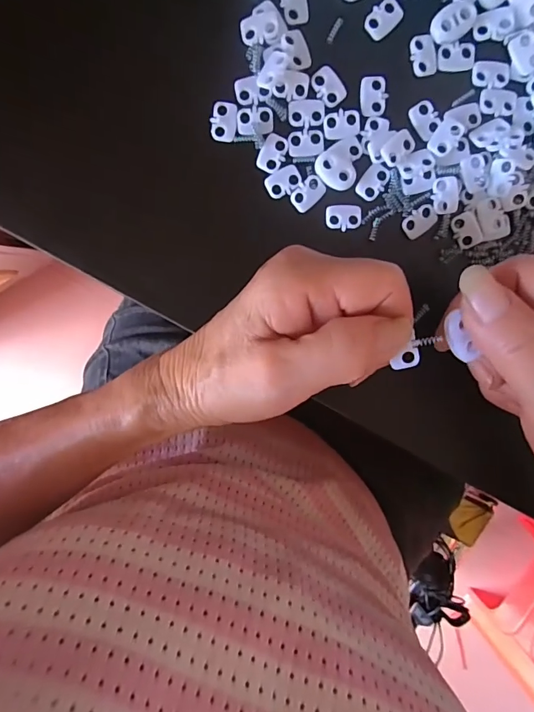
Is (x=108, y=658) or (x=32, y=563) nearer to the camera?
(x=108, y=658)

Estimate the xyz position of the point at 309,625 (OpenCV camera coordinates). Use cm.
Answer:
(1.8, 11.6, 18.9)

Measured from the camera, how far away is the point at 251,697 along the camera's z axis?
0.542 feet

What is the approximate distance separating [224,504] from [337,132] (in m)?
0.212

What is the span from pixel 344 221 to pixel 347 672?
209 millimetres

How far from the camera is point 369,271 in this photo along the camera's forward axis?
169 mm

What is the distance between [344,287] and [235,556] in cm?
13.2

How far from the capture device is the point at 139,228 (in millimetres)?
419

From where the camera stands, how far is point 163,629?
0.165 meters

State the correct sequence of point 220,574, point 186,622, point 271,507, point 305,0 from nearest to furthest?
point 186,622 < point 220,574 < point 305,0 < point 271,507

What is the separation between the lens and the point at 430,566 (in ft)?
2.296

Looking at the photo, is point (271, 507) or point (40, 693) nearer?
point (40, 693)

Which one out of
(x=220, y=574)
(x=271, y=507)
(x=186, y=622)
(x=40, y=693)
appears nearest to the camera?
(x=40, y=693)

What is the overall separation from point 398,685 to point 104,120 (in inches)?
16.83

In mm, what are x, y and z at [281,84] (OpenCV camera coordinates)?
(7, -137, 222)

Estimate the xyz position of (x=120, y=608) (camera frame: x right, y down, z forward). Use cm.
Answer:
(-5.5, 9.5, 16.6)

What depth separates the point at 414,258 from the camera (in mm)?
240

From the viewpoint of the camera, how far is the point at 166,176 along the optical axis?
415mm

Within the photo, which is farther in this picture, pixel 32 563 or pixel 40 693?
pixel 32 563

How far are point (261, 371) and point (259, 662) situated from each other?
0.116 meters

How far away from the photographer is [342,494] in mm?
329

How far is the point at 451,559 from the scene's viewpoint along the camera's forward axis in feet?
2.356

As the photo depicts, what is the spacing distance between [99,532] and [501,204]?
0.839ft
